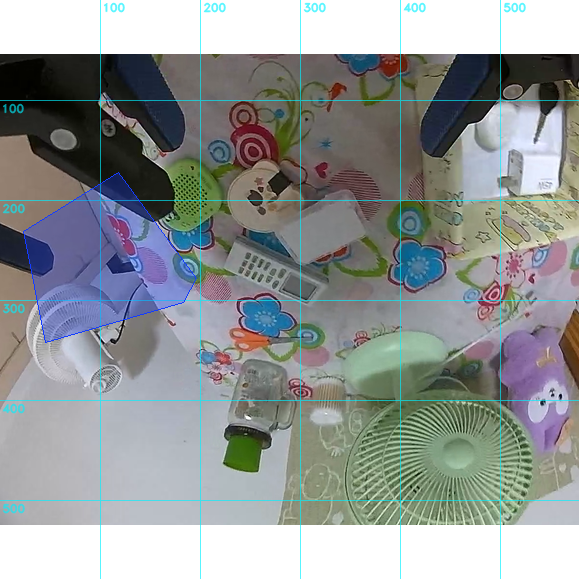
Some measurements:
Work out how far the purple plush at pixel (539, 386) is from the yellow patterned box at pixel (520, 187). About 31.9 cm.
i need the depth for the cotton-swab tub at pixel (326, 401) About 46.9 cm.
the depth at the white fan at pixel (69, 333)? About 58.1 cm.
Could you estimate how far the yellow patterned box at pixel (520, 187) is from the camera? About 21.9 cm.
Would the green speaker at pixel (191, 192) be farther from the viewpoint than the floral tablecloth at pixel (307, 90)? Yes.
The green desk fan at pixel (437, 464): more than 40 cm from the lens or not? No.
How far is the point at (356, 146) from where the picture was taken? About 25.8 cm.
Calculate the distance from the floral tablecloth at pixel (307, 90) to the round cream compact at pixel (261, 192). About 11.3 cm.
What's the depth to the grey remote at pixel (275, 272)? About 34.6 cm.
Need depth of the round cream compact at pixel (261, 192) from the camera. About 29.4 cm.
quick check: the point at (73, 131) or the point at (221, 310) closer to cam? The point at (73, 131).
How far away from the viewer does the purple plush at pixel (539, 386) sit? About 32.2 cm.
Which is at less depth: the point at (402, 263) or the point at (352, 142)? The point at (352, 142).
